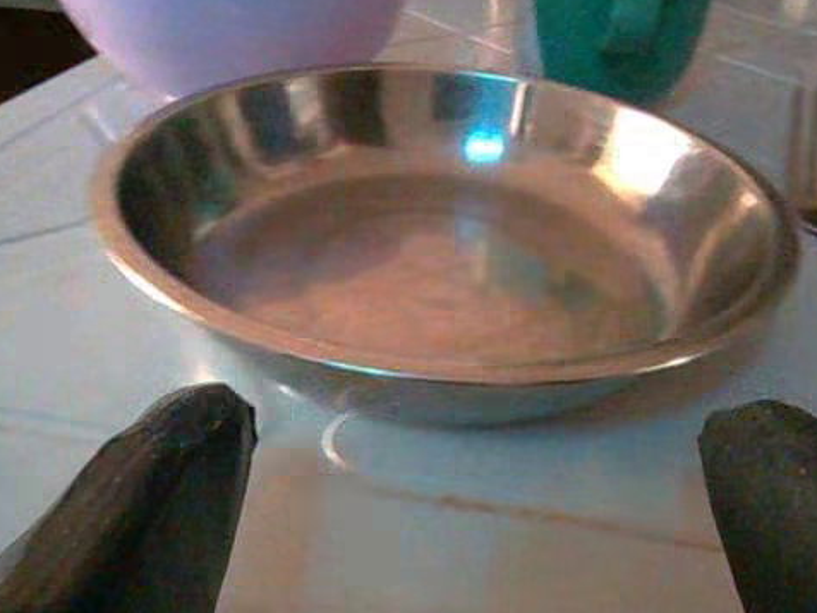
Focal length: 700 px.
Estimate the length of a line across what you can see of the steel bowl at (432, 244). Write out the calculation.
True size ≈ 14.4 cm
Opposite edges: (96, 215), (793, 276)
Apparent size = √((793 - 96)² + (276 - 215)²) = 700 px
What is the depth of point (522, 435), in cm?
14.6
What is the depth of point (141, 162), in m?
0.172
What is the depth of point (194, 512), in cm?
7.6
